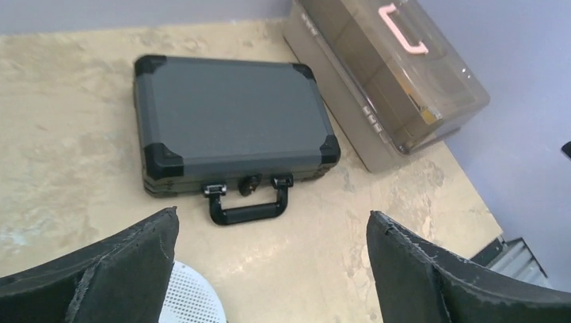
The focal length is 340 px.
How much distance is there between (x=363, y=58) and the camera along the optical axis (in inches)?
25.16

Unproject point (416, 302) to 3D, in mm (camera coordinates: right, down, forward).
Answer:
(35, 38, 91)

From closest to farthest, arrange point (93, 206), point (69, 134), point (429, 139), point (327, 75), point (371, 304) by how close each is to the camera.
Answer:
point (93, 206)
point (69, 134)
point (371, 304)
point (429, 139)
point (327, 75)

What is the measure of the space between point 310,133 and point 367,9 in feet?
0.860

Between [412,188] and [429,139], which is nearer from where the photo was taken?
[429,139]

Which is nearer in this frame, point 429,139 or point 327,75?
point 429,139

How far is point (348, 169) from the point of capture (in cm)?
70.9

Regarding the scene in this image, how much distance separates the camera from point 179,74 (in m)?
0.531

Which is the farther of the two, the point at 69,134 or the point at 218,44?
the point at 218,44

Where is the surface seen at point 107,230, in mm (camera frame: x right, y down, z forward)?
(-254, 99, 486)

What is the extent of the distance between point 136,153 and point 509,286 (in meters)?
0.564

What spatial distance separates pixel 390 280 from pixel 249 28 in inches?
30.24

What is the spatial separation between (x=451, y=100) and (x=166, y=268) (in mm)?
589

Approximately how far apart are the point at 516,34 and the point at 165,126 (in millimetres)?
716

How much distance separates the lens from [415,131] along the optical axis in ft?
1.962

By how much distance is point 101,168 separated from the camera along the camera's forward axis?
0.522 metres

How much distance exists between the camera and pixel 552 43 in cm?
64.8

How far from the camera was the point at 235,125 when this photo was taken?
1.738ft

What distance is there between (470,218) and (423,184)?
0.142 metres

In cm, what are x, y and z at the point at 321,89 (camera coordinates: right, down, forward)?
(7.9, -16.1, 75.6)

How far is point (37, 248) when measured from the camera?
44.6 cm

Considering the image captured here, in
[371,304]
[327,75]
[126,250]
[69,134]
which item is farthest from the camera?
[327,75]

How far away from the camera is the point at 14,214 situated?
17.87 inches
